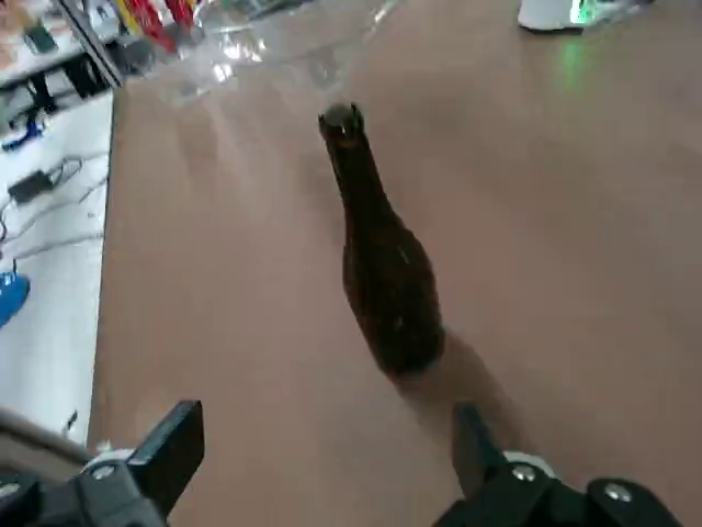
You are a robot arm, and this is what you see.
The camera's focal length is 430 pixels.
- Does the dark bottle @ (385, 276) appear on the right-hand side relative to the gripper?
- Yes
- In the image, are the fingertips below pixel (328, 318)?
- Yes
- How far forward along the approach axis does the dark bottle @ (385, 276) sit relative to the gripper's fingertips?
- 207 millimetres
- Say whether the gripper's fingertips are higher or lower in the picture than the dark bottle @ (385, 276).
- Lower
